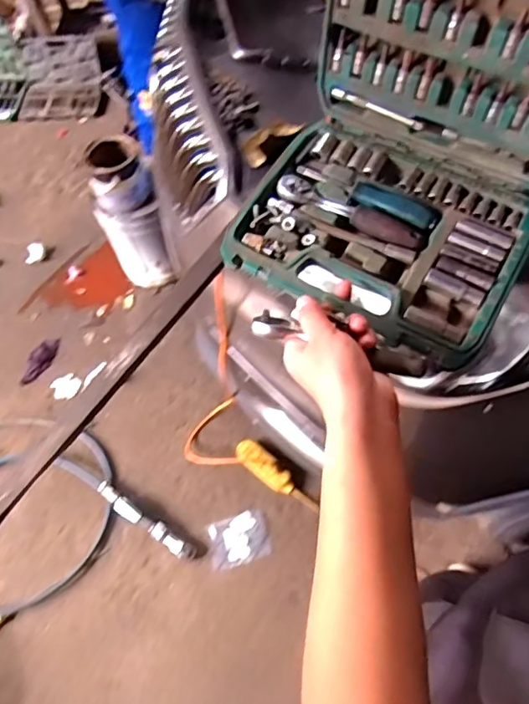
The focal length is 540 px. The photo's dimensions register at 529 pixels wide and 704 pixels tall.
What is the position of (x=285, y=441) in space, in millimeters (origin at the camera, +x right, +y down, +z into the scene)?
(43, 191, 1155)

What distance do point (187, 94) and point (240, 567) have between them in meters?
1.098

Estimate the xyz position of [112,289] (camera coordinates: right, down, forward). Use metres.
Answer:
(-0.511, -0.210, 1.831)

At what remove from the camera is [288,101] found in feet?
2.980

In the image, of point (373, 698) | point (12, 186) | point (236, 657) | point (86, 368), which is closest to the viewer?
point (373, 698)

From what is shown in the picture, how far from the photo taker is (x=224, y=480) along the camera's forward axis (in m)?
1.505

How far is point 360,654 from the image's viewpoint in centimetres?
32.1

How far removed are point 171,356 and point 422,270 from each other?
4.065ft

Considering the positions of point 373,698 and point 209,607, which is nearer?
point 373,698

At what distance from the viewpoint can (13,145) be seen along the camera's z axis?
2.216m

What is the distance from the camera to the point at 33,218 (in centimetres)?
197.5

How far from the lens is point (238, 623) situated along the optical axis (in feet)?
4.427

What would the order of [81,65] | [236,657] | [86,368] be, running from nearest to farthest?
[236,657]
[86,368]
[81,65]

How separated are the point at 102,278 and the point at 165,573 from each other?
0.984 meters

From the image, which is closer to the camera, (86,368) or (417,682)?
(417,682)

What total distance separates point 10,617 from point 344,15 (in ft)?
4.810

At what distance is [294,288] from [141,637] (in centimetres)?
116.9

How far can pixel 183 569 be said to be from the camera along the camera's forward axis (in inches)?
54.75

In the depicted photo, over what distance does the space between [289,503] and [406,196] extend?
1090 mm

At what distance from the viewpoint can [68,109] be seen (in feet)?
7.473

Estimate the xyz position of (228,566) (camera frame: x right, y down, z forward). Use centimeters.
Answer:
(-9.3, 54.8, 139.1)

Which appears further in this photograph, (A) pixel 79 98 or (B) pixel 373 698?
(A) pixel 79 98

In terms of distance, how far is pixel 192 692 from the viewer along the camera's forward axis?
1.278 meters
